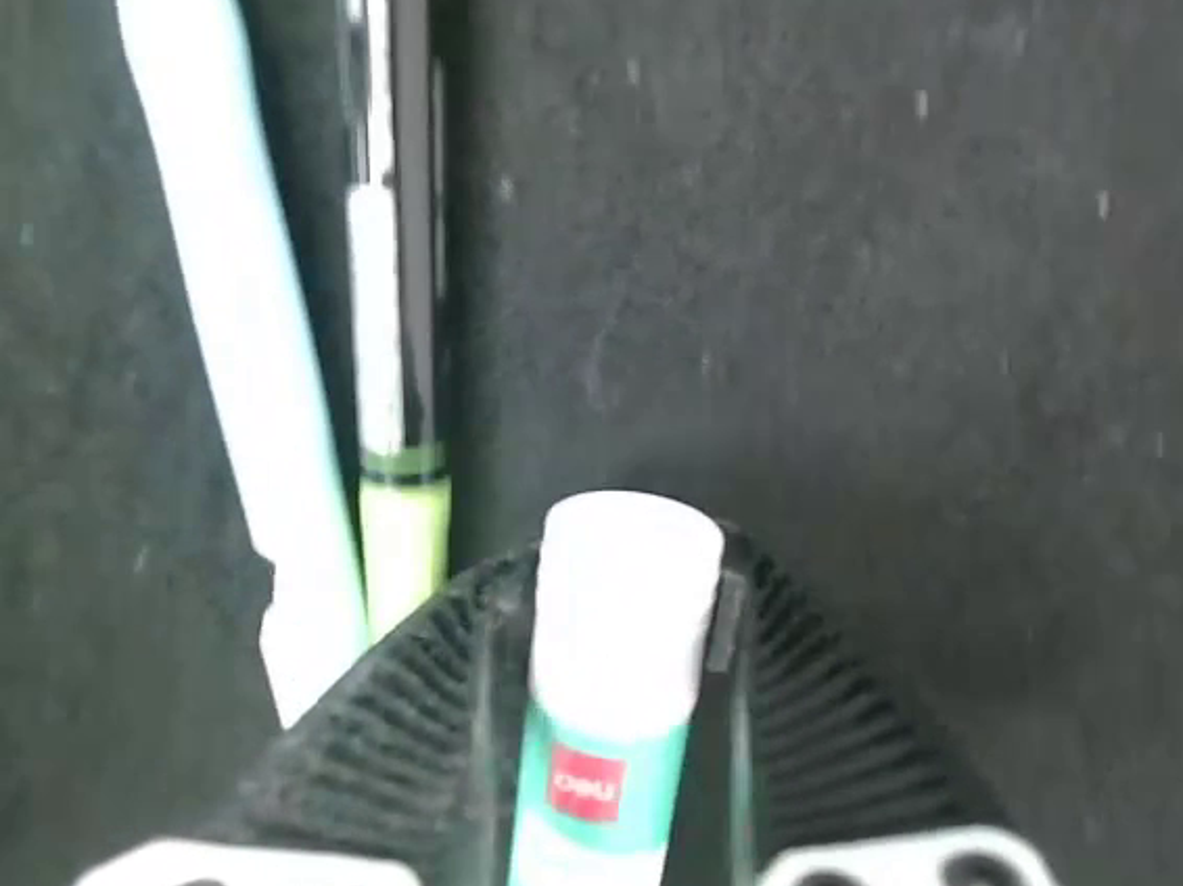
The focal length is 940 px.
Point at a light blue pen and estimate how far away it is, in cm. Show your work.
Position in the image: (230, 312)
Endpoints: (199, 341), (305, 318)
Span in pixels = √((305 − 199)² + (341 − 318)²) = 108 px
Actual span ≈ 1.3 cm
Depth = focal length × actual span / span in pixels = 940 × 1.3 / 108 = 11.3 cm
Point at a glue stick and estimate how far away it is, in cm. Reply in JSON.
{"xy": [617, 657], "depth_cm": 11.2}
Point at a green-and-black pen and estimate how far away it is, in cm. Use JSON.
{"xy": [398, 270], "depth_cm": 11.1}
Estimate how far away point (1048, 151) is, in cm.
11.1
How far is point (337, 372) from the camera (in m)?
0.123
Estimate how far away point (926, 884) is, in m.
0.076
